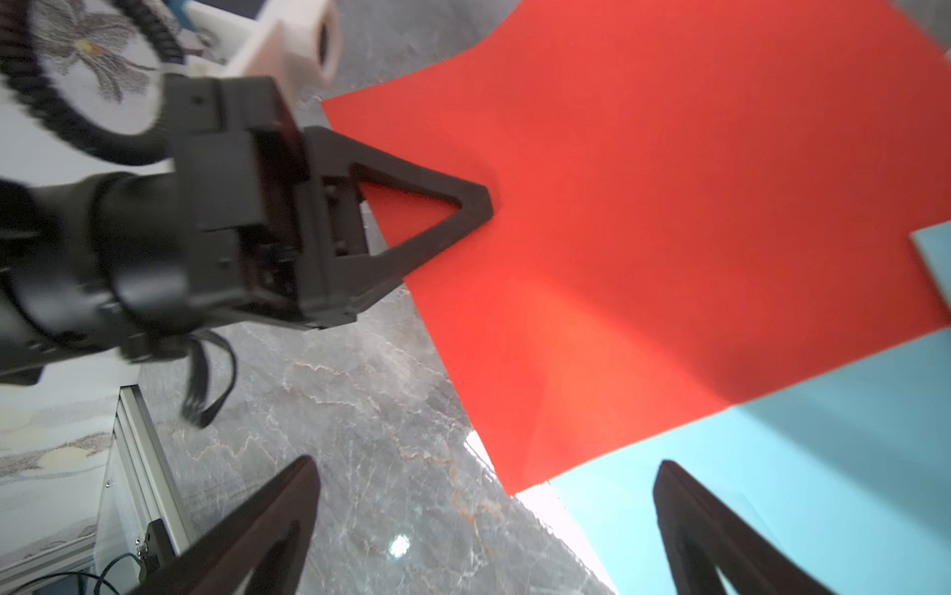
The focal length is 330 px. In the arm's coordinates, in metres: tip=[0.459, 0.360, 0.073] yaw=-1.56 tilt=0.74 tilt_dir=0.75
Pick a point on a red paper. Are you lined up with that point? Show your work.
Red paper: pixel (708, 153)
Where the gripper would land if lowered vertically: (557, 420)
Offset right in the image ≈ 0.057 m
Offset up in the image ≈ 0.099 m
Image right, in the arm's axes = (cos(yaw), sin(yaw)) = (cos(-1.56), sin(-1.56)) = (0.011, -1.000)
Image up, in the arm's axes = (-sin(yaw), cos(yaw)) = (1.000, 0.011)
Move = offset right · image right + offset up · image up = 0.057 · (0.011, -1.000) + 0.099 · (1.000, 0.011) = (0.100, -0.056) m
New position = tip + move = (0.459, 0.360) + (0.100, -0.056) = (0.559, 0.304) m
Distance to move = √(0.100² + (-0.056)²) = 0.115 m
Lined up (within 0.02 m)? 0.115 ≥ 0.02, so no
